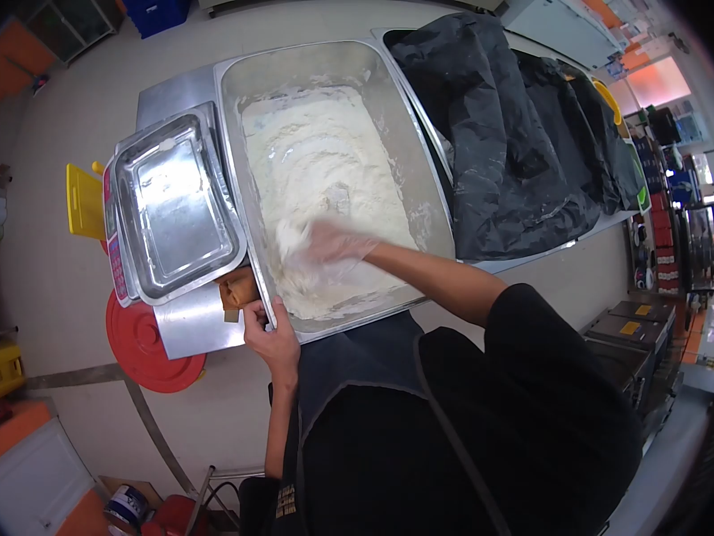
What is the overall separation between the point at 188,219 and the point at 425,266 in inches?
14.54

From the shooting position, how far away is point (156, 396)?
1136 mm

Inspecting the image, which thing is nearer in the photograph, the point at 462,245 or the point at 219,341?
the point at 462,245

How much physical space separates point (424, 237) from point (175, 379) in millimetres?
999

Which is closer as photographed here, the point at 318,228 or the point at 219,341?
the point at 318,228

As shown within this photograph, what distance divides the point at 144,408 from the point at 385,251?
1753 mm

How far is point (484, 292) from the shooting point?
0.330 m

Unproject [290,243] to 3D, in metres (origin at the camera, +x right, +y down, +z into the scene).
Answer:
(-0.103, -0.038, 0.418)

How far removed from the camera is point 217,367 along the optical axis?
4.003 feet

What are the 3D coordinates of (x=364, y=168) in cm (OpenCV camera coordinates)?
(1.7, -20.7, 54.9)

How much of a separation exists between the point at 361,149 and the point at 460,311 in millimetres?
388

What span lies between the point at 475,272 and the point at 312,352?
24.9 centimetres

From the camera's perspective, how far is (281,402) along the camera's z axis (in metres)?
0.362

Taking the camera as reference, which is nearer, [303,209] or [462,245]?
[462,245]

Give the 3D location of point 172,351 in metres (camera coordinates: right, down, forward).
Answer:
(-0.390, 0.176, 0.471)

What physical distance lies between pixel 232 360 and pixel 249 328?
1.071 m

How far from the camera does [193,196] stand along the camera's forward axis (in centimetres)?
38.5

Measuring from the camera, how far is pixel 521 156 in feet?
1.644

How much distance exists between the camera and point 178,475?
1153 mm

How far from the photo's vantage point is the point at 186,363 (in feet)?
2.785

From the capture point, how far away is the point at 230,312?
49.5cm
